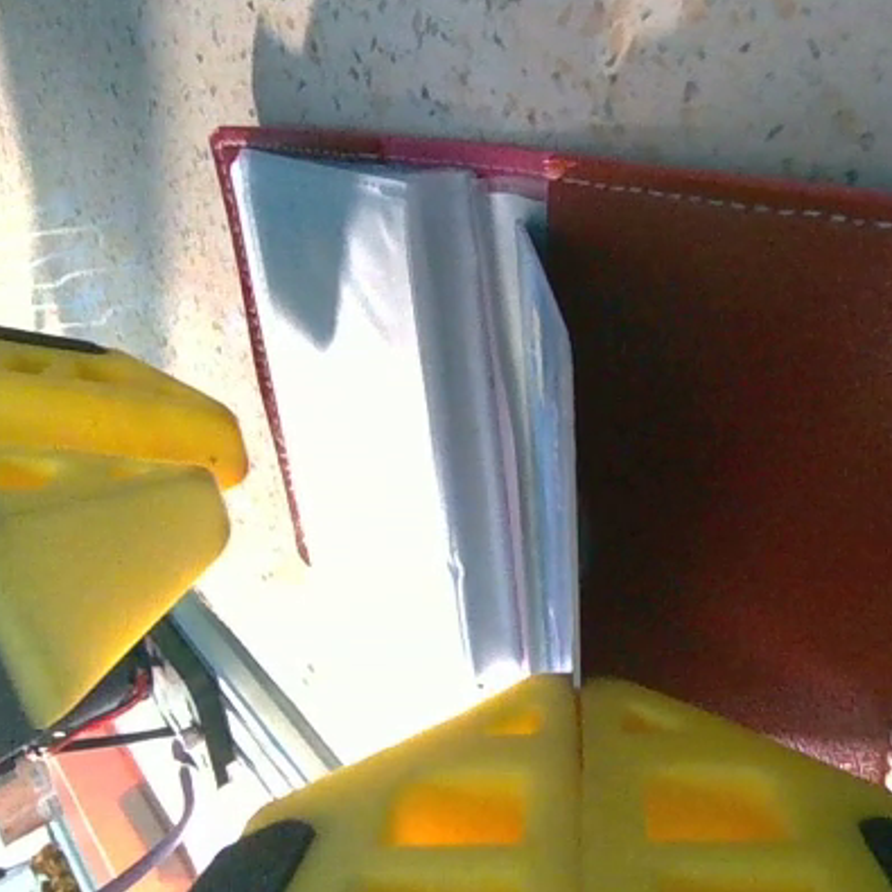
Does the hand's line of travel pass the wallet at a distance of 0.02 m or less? no
